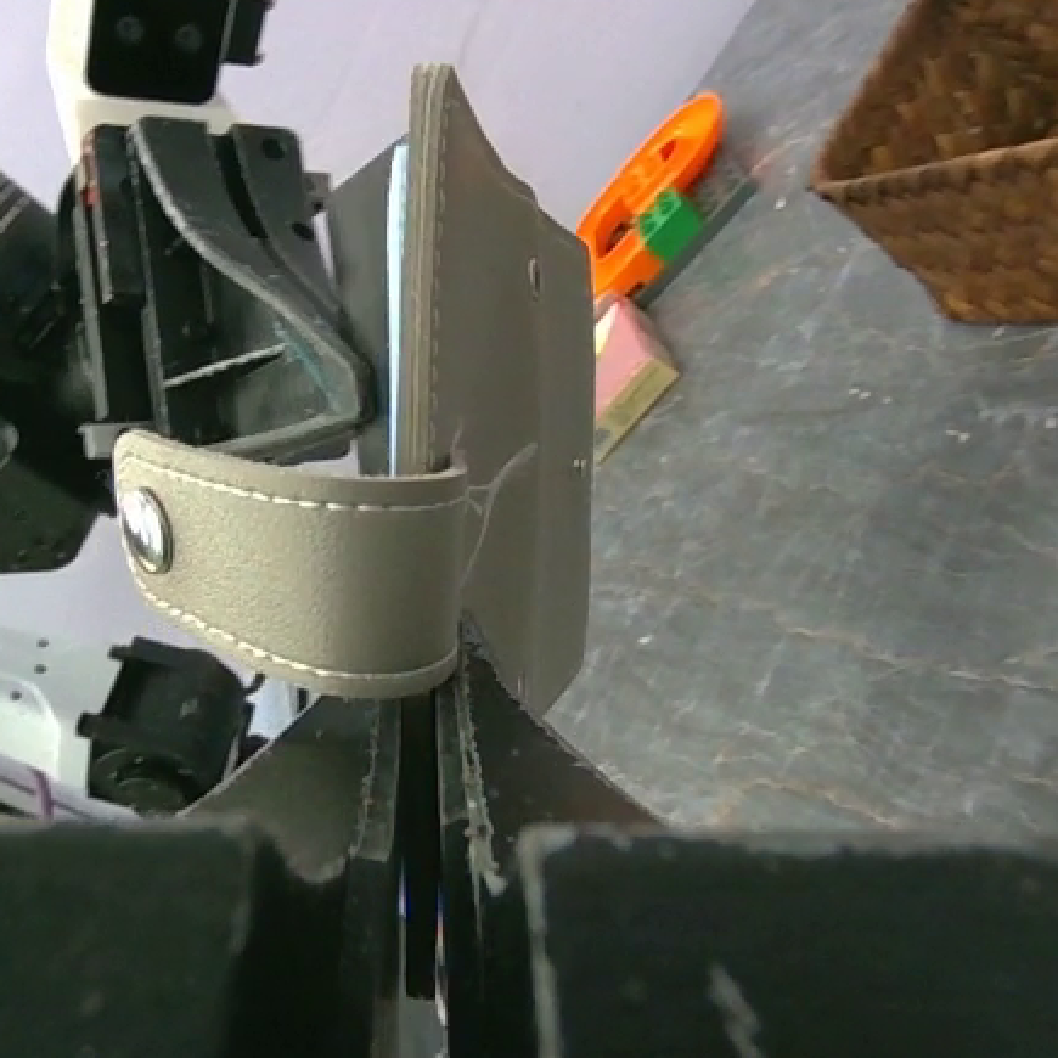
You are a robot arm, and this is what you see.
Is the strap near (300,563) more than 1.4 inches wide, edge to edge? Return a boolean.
false
